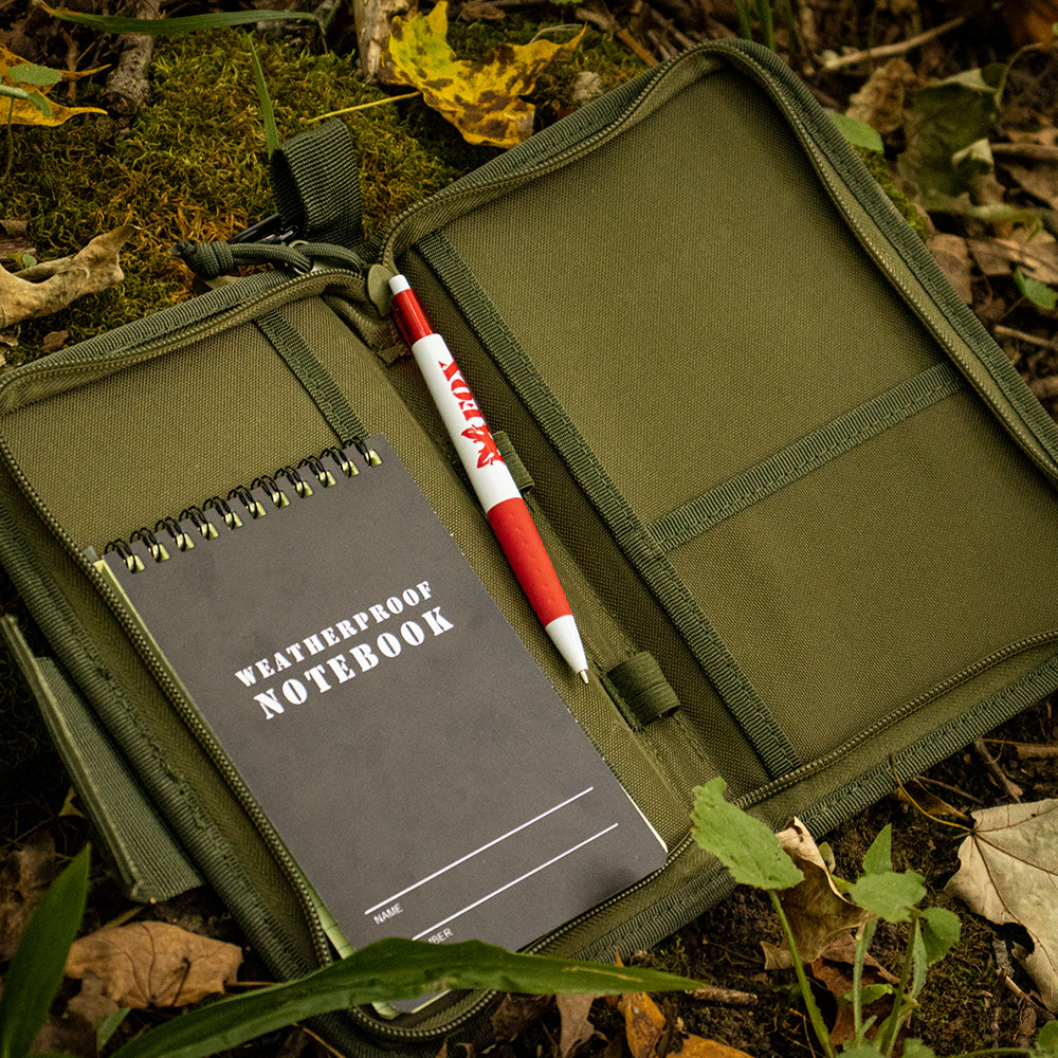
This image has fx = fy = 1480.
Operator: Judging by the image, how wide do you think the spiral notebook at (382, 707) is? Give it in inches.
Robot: approximately 3.4 inches
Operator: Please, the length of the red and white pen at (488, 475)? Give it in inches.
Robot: approximately 5.5 inches
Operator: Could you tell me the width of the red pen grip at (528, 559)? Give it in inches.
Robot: approximately 0.5 inches
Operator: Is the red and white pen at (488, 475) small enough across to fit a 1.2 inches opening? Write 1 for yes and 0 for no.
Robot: 1
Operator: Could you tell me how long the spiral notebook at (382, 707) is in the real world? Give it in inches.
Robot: approximately 6.2 inches
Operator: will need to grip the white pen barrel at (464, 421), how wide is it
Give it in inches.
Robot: approximately 0.5 inches
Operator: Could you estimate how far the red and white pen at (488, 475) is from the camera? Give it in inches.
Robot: approximately 18.0 inches
